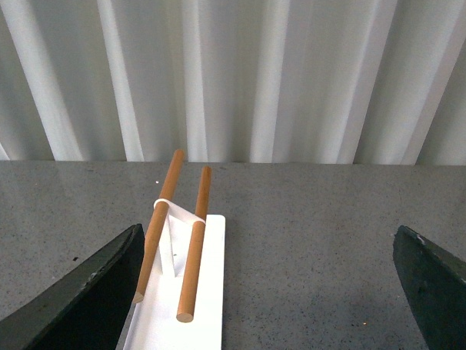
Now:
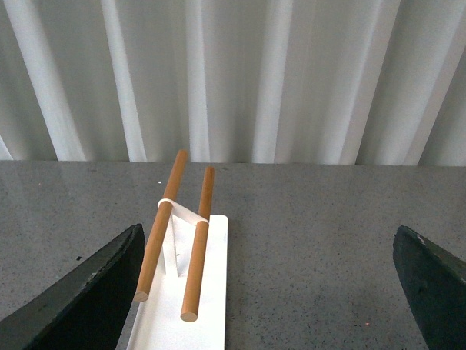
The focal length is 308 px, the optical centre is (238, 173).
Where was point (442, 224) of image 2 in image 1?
[440, 223]
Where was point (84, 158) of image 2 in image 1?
[81, 158]
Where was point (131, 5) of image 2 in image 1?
[127, 4]
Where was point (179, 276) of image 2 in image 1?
[176, 276]
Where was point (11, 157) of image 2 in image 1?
[8, 157]
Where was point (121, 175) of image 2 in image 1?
[118, 174]
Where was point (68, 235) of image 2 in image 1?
[64, 235]
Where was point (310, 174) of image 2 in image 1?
[308, 173]
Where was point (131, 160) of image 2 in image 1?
[129, 160]
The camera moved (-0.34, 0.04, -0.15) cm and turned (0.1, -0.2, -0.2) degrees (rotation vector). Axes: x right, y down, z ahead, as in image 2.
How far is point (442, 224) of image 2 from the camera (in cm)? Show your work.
Match in image 1: (440, 223)
Lens distortion: small
Corrected for the turn = (440, 223) rotated by (-0.1, 0.2, 0.2) degrees = (441, 224)
Shift in x = 441 - 442 = -1 px, too small to triangulate
Depth ~ 55.2 cm
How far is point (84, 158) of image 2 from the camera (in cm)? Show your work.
Match in image 1: (81, 158)
Lens distortion: small
Corrected for the turn = (81, 158) rotated by (-0.1, 0.2, 0.2) degrees = (82, 158)
Shift in x = 82 - 84 = -2 px, too small to triangulate
Depth ~ 67.6 cm
